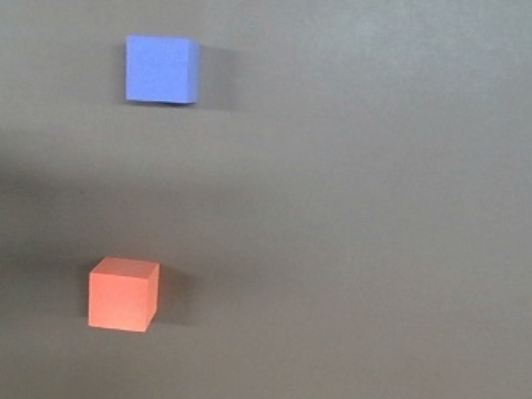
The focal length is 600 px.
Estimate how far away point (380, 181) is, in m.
0.64
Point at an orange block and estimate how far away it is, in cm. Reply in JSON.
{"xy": [123, 303], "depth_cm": 62.8}
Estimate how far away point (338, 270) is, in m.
0.67
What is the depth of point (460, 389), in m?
0.69
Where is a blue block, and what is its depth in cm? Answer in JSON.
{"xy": [160, 65], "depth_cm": 56.8}
